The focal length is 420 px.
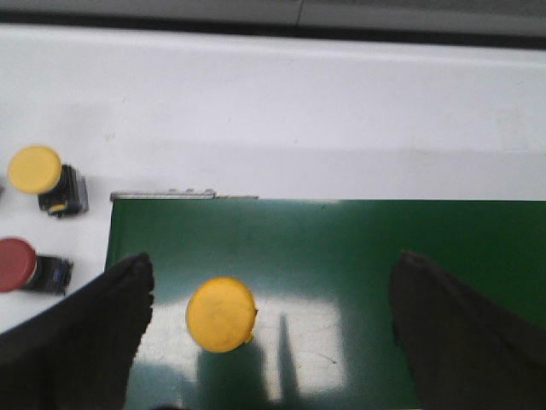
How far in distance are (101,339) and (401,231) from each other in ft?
0.879

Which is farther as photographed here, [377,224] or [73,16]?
[73,16]

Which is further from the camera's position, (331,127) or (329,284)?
(331,127)

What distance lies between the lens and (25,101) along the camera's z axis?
0.408 m

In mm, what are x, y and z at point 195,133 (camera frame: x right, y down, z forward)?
(-77, -51, 411)

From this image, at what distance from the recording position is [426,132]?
431 millimetres

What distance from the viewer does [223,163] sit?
40.3 centimetres

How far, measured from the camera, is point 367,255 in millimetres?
315

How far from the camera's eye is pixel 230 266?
30.6 cm

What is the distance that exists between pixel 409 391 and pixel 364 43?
0.344 meters

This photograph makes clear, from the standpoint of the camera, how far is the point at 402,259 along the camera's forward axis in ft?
0.392

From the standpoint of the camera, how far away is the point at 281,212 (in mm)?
321

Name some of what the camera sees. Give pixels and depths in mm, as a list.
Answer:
- white tabletop (341, 111): 432 mm
- yellow button (220, 314): 200 mm

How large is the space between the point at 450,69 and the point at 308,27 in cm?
16.1

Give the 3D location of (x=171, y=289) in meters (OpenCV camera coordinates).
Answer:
(-0.073, 0.073, 0.298)

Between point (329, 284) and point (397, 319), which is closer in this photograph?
point (397, 319)

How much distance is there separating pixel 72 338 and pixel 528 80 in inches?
20.32

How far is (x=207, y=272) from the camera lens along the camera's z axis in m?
0.304
